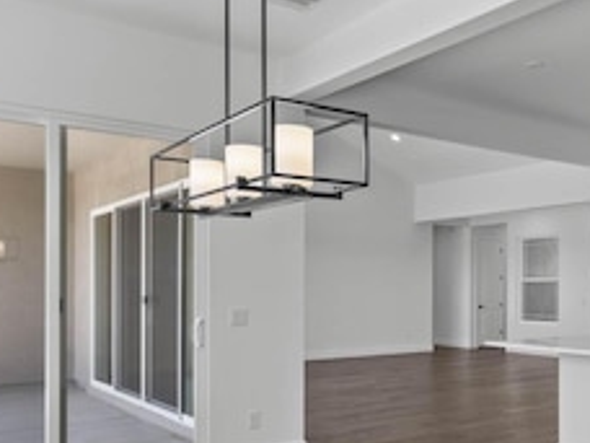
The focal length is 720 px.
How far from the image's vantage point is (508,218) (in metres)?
12.1

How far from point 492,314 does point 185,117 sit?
367 inches

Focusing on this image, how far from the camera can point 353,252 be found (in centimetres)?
1230

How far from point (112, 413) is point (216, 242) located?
1530 mm

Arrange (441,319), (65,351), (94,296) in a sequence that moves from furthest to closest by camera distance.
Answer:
(441,319)
(94,296)
(65,351)

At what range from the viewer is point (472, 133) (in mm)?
6370

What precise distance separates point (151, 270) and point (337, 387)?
370 cm

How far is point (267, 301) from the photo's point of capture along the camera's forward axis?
5.36 metres

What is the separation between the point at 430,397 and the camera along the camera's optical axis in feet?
25.6

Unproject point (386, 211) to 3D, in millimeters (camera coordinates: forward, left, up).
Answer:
(12652, -1626, 165)

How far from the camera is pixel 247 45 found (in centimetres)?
531

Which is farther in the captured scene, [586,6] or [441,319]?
[441,319]

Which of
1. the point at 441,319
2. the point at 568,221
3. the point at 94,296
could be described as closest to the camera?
the point at 94,296

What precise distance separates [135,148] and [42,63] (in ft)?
2.41

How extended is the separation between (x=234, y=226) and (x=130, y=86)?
1.05 metres

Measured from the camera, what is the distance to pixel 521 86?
5582 millimetres

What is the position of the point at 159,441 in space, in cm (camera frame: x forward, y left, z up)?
(540, 90, -156)

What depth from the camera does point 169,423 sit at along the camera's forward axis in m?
5.48

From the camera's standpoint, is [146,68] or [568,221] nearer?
[146,68]

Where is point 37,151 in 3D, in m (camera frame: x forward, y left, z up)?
(4.94, 1.42, 0.38)

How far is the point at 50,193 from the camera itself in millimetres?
4918

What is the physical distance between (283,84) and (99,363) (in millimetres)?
2391

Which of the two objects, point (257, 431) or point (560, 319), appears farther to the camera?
point (560, 319)
